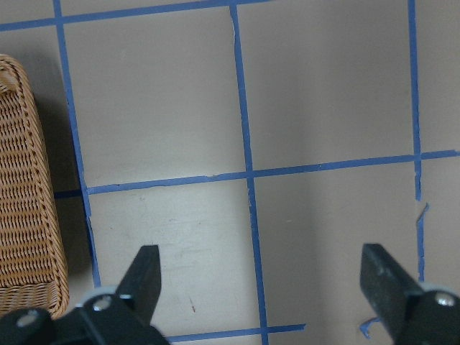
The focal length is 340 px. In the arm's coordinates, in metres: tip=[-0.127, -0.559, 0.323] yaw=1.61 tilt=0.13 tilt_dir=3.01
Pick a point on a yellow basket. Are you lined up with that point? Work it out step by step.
Yellow basket: at (32, 259)
Spot straight below the gripper: (244, 180)
Offset right in the image ≈ -0.296 m
Offset up in the image ≈ -0.102 m
Image right, in the arm's axes = (cos(yaw), sin(yaw)) = (cos(1.61), sin(1.61)) = (-0.039, 0.999)
Image up, in the arm's axes = (-sin(yaw), cos(yaw)) = (-0.999, -0.039)
Move = offset right × image right + offset up × image up = -0.296 × (-0.039, 0.999) + (-0.102) × (-0.999, -0.039) = (0.113, -0.292) m
Target = tip + move = (-0.127, -0.559) + (0.113, -0.292) = (-0.014, -0.851) m
Length of the move = √(0.113² + (-0.292)²) = 0.313 m
Lined up (within 0.02 m)? 0.313 ≥ 0.02, so no
